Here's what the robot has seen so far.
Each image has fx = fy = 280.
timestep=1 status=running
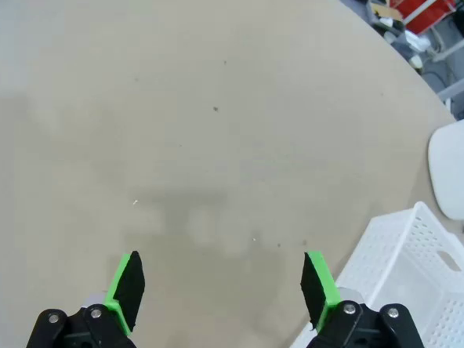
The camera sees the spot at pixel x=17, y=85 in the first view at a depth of 226mm.
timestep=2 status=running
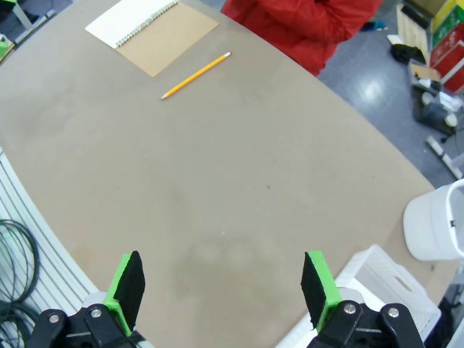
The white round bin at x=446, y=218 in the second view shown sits 358mm from the camera.
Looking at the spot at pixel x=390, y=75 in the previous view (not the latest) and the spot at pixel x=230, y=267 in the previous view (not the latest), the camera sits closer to the spot at pixel x=230, y=267 in the previous view (not the latest).
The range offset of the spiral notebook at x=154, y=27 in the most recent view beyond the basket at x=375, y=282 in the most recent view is 151mm.
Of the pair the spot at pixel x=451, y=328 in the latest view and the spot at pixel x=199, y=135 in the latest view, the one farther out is the spot at pixel x=451, y=328 in the latest view.
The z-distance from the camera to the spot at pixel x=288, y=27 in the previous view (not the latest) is 297mm.
